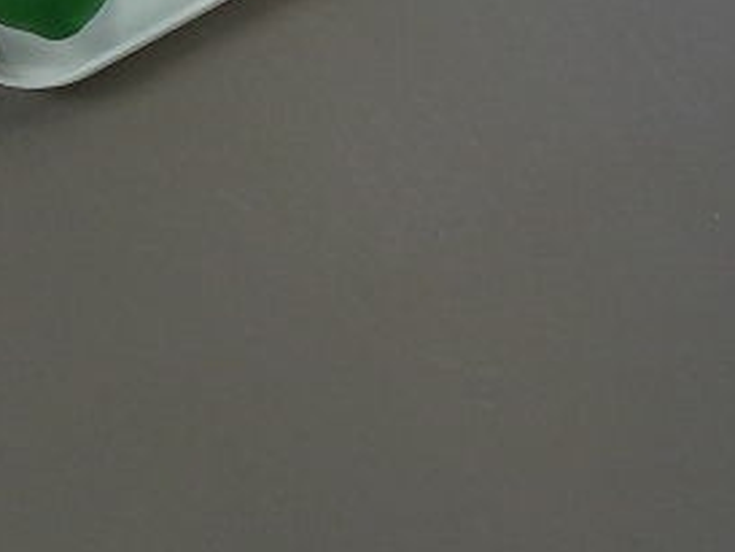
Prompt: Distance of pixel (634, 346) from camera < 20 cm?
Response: No

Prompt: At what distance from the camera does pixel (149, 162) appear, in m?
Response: About 0.398 m

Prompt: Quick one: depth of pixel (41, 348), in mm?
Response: About 399 mm

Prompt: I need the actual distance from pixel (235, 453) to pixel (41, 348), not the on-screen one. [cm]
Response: About 6.9 cm

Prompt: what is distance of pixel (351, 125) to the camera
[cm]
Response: About 39.4 cm

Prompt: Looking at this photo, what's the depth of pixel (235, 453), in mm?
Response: About 393 mm

